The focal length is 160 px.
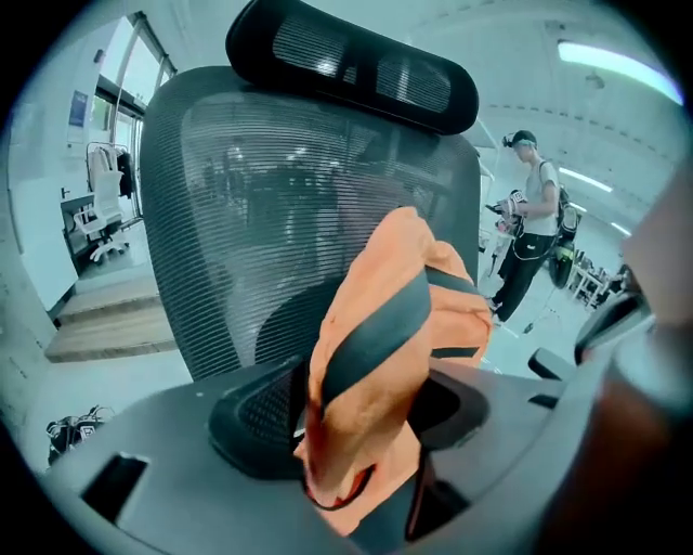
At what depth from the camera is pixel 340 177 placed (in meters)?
0.166

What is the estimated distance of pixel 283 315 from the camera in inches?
6.10

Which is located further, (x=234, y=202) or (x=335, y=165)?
(x=335, y=165)

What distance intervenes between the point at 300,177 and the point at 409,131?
19.5 cm

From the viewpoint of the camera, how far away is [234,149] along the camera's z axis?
0.112 m

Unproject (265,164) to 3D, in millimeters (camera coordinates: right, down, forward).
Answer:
(-80, -108, 129)

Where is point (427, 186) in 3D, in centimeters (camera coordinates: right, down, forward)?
(11.9, -13.7, 21.9)

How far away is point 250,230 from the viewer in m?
0.132

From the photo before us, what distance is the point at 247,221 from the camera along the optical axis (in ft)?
0.426

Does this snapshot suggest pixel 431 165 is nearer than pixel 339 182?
No

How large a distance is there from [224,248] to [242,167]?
7.8 centimetres

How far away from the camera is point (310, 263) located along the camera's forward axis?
0.531ft

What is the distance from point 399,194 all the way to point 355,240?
94mm

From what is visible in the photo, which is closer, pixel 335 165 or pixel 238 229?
pixel 238 229

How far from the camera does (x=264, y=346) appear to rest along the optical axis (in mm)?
149

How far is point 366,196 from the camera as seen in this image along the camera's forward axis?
182 millimetres
